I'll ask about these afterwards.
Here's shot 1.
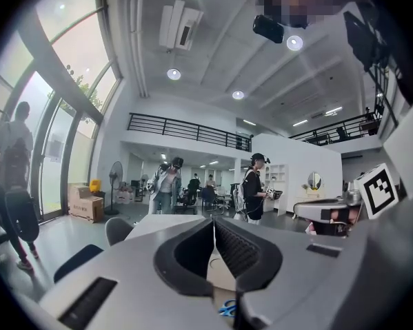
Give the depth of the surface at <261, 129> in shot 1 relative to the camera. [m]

I'd estimate 5.97 m.

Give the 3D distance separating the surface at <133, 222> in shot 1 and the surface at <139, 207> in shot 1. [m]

Best guess: 1.39 m.

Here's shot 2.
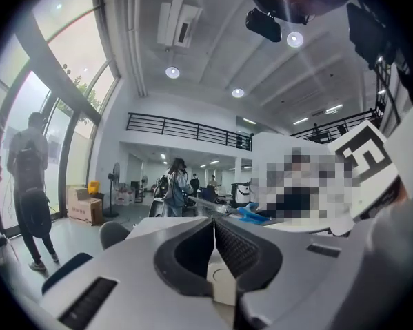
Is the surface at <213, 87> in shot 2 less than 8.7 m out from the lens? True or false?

True

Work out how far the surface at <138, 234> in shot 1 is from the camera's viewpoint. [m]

Roughly 0.61 m.

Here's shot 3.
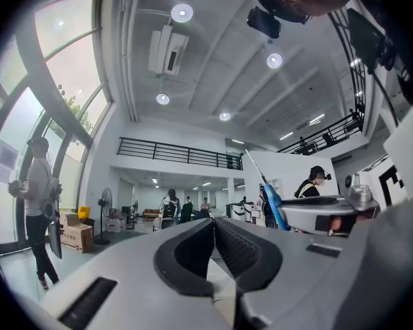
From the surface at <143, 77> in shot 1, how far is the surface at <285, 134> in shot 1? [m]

They're about 8.78 m apart.

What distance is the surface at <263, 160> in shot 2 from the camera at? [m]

Approximately 4.18 m.

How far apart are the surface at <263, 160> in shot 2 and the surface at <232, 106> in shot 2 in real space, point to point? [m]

The distance is about 3.27 m.

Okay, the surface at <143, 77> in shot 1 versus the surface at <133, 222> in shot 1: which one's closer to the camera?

The closer one is the surface at <133, 222> in shot 1.

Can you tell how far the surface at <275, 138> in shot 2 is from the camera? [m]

I'd estimate 3.69 m.

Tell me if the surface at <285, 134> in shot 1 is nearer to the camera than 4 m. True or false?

False

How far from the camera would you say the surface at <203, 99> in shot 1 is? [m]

4.63 m, roughly.

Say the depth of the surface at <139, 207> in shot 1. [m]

I'd say 3.19 m.

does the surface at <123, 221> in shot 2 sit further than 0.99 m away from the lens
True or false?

True

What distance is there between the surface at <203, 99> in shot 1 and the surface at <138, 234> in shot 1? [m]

Just about 5.51 m.

